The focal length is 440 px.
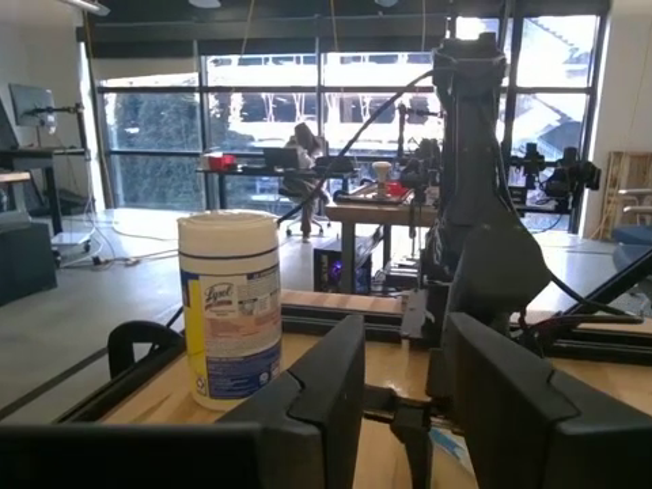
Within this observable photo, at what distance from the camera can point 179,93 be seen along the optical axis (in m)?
5.006

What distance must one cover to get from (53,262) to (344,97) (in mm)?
2998

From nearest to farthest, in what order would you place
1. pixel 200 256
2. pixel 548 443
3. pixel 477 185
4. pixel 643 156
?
pixel 548 443, pixel 477 185, pixel 200 256, pixel 643 156

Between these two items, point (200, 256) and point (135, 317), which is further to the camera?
point (135, 317)

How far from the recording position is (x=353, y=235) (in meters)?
2.001

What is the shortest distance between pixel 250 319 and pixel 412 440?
0.715 ft

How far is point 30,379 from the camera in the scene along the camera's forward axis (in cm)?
218.6

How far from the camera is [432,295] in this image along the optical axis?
632 millimetres

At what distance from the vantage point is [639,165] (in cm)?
377.8

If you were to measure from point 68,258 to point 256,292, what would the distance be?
409.6cm

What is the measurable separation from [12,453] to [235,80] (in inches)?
206.12

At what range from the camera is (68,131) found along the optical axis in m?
4.347

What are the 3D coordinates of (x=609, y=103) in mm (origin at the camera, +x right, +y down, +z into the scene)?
(2600, -1296, 3787)

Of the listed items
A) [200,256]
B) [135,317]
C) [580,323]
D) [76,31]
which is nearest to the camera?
[200,256]

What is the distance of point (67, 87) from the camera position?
510.4 cm

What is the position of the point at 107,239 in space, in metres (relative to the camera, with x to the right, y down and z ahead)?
(-2.073, -0.045, 4.420)

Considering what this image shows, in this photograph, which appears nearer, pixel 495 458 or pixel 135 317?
pixel 495 458

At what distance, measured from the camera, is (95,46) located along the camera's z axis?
514.3 cm

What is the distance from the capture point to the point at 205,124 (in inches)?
198.31

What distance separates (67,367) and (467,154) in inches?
95.47

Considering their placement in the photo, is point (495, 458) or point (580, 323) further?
point (580, 323)

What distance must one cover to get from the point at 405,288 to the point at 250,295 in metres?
2.359

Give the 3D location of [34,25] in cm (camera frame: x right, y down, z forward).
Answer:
(-308.2, -233.6, 499.1)
